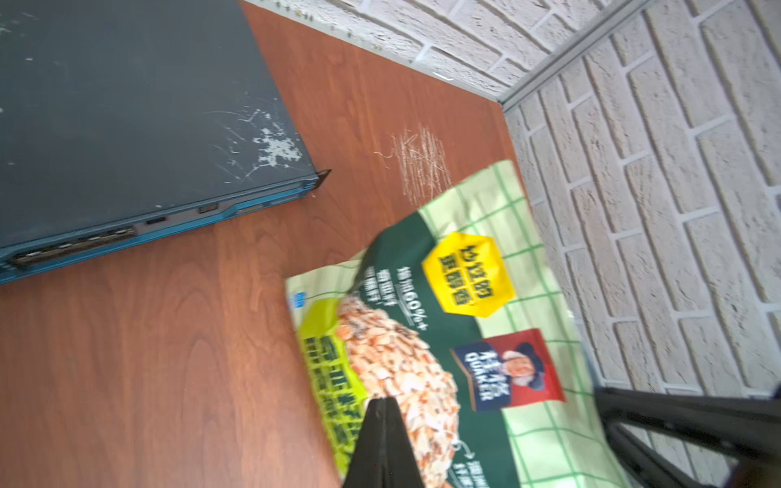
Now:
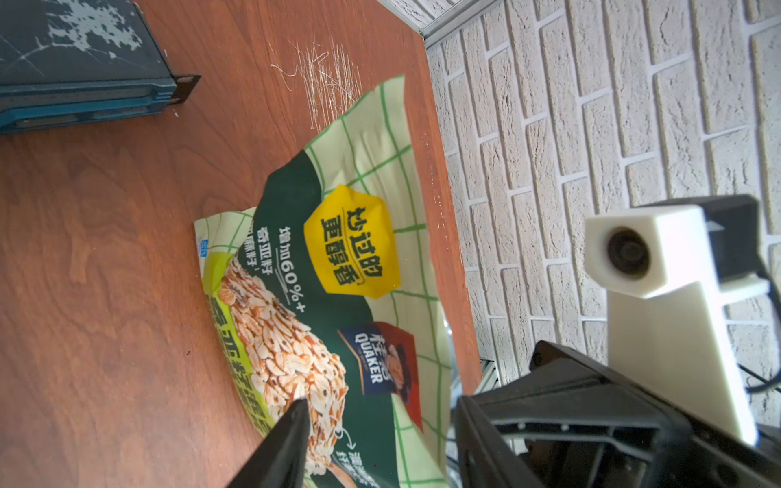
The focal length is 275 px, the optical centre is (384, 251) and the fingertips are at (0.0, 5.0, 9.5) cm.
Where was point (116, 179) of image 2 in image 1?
[278, 241]
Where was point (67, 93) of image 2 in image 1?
[263, 191]
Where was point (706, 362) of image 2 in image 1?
out of view
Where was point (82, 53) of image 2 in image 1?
[273, 167]
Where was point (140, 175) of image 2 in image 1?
[290, 238]
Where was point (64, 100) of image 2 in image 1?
[259, 196]
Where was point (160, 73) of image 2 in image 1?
[309, 172]
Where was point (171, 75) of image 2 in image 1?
[315, 172]
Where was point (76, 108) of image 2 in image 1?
[263, 199]
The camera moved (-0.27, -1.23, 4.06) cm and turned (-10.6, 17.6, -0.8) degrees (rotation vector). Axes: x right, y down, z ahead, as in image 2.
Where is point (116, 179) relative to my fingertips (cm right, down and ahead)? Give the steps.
Same point in image 1: (278, 241)
Lens distortion: small
Without the rotation = (278, 241) rotated by (10.6, -17.6, 0.8) degrees = (159, 179)
Parallax in x = 159 − 116 = 43 px
Pixels from centre = 159 − 384 = -225 px
Depth = (focal length × move right − pixels from centre × move ahead) ÷ parallax = (275 × (-0.27) − (-225) × 4.06) ÷ 43 = (-74.25 − (-913.5)) ÷ 43 = 839.25 ÷ 43 = 19.5 cm
Right of the camera ≈ -19.1 cm
Down from the camera ≈ -4.9 cm
Offset = (right, down, depth) − fingertips = (-19.1, -4.9, 19.5) − (0.0, 5.0, 9.5) = (-19.1, -9.9, 10.0) cm
Between the fingers? no
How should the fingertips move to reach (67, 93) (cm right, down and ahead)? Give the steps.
Same point in image 1: (263, 191)
Lens distortion: small
Without the rotation = (263, 191) rotated by (10.6, -17.6, 0.8) degrees = (129, 110)
Parallax in x = 129 − 67 = 62 px
Pixels from centre = 129 − 384 = -255 px
Depth = (focal length × move right − pixels from centre × move ahead) ÷ parallax = (275 × (-0.27) − (-255) × 4.06) ÷ 62 = (-74.25 − (-1035.3)) ÷ 62 = 961.05 ÷ 62 = 15.5 cm
Right of the camera ≈ -18.0 cm
Down from the camera ≈ -8.4 cm
Offset = (right, down, depth) − fingertips = (-18.0, -8.4, 15.5) − (0.0, 5.0, 9.5) = (-18.0, -13.4, 6.0) cm
Between the fingers? no
